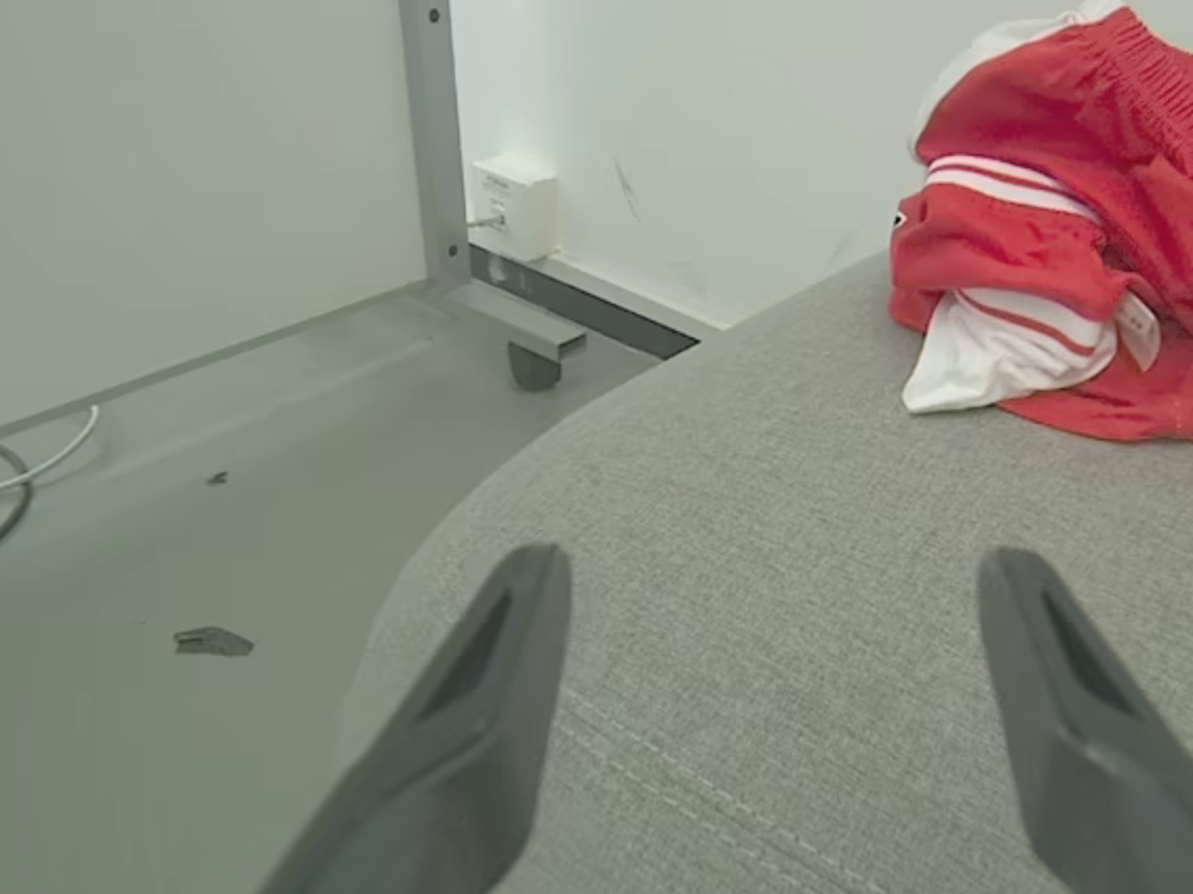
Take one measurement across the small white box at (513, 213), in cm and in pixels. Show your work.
Real size ≈ 10.8 cm
Edges: (513, 154), (513, 258)
Apparent size = 258 - 154 = 104 px
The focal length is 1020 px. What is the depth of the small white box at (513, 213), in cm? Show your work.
Distance from the camera = focal length · real size / apparent size = 1020 · 10.8 / 104 = 105.9 cm
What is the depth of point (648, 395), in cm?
39.4
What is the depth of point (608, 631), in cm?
30.2
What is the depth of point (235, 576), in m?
0.804
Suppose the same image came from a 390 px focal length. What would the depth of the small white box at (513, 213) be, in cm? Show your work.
Distance from the camera = focal length · real size / apparent size = 390 · 10.8 / 104 = 40.5 cm
